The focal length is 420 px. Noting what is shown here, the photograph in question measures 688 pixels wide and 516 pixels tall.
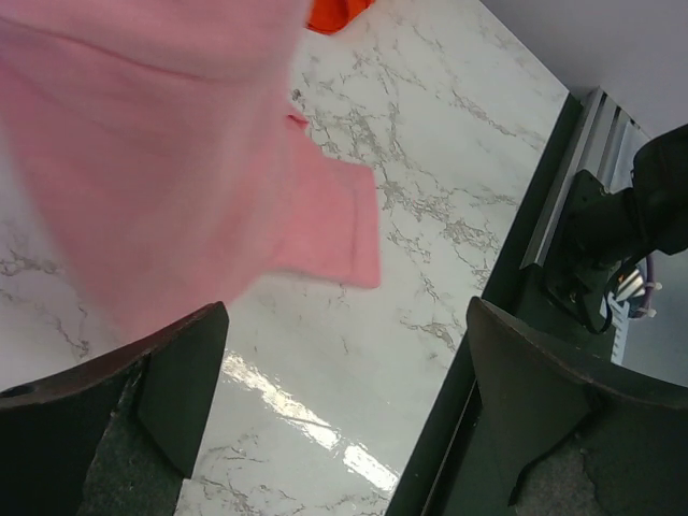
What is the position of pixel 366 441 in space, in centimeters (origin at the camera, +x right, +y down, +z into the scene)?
(1.0, 11.6, 26.9)

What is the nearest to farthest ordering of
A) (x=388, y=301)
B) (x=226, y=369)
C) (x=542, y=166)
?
(x=226, y=369) < (x=388, y=301) < (x=542, y=166)

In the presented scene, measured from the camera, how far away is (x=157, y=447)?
9.5cm

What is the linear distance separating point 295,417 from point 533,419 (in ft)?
0.61

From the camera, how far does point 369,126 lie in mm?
373

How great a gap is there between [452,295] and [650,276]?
0.28m

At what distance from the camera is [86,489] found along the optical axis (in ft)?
0.23

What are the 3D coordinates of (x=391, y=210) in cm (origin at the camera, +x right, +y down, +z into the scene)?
(3.5, -4.1, 34.9)

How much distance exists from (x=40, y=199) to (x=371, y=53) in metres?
0.31

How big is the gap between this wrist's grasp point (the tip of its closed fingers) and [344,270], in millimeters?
159

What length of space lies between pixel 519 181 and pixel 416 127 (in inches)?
5.17

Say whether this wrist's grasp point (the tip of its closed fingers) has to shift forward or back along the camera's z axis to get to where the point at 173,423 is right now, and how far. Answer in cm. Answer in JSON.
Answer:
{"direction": "back", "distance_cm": 4.6}

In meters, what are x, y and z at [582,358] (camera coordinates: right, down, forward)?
(0.051, 0.022, 0.093)

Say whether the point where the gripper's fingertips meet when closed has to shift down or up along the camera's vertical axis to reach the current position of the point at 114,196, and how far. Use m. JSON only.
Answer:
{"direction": "up", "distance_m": 0.057}

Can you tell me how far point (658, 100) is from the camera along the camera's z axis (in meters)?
0.59

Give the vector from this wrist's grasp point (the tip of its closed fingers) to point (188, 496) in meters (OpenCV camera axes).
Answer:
(-0.082, 0.104, 0.067)

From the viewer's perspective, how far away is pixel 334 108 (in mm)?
362

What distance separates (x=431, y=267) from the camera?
1.138 ft

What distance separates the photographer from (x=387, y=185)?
357 millimetres

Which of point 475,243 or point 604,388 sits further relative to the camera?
point 475,243

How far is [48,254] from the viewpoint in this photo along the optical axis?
0.746 ft

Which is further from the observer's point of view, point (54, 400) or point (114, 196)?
point (114, 196)

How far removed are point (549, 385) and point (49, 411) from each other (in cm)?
9.0

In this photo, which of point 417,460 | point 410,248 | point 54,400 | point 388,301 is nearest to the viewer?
point 54,400

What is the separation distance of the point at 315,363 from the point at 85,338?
0.13 m

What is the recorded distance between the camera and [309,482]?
0.24 m
